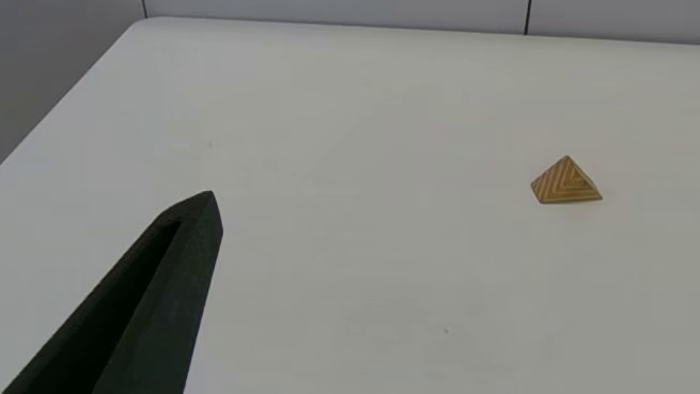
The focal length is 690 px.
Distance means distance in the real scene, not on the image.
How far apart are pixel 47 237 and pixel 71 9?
39.6 centimetres

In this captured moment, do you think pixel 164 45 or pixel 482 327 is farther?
pixel 164 45

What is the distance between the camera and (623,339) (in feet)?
1.218

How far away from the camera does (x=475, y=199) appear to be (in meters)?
0.482

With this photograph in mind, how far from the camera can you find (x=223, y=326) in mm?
390

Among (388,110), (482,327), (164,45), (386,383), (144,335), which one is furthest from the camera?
(164,45)

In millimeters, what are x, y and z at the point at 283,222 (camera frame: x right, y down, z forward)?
(-42, 17, 465)

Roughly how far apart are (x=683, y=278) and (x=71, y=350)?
1.334ft

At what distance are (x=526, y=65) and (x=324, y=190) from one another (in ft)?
0.903

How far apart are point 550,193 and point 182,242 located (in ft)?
1.323

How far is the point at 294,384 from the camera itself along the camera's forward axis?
355mm

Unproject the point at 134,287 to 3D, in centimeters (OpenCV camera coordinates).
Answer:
(-3.0, 1.3, 10.0)

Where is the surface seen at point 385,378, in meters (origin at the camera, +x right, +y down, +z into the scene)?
(0.019, 0.095, 0.356)

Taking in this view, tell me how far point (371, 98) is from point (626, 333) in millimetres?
314

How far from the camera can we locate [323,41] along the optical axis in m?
0.701

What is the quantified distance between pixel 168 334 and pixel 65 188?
1.435ft

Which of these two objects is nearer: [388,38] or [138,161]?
[138,161]

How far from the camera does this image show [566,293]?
1.324 feet

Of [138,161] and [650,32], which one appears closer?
[138,161]

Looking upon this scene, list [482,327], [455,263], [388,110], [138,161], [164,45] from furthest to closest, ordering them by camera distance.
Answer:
1. [164,45]
2. [388,110]
3. [138,161]
4. [455,263]
5. [482,327]

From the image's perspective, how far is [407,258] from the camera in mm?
432

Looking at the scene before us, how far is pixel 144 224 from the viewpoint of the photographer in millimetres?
463

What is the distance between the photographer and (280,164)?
0.522m
